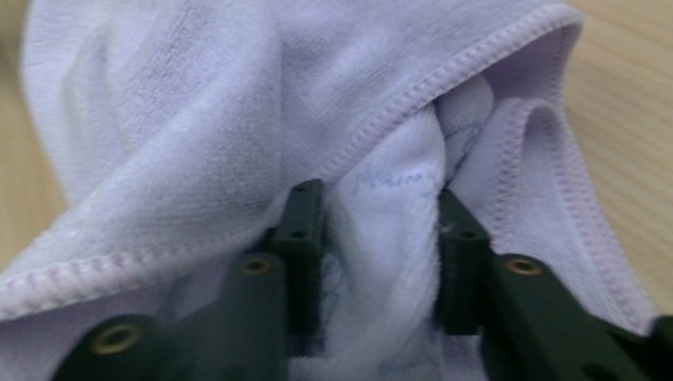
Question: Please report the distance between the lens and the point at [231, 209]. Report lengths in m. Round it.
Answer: 0.08 m

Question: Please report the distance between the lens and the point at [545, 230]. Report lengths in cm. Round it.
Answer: 9 cm

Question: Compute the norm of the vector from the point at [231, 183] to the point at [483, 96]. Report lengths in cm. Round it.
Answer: 7 cm

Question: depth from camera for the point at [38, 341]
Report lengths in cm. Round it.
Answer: 7 cm

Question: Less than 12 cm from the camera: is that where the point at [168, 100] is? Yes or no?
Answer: Yes

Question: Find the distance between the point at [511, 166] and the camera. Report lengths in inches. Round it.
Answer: 4 in

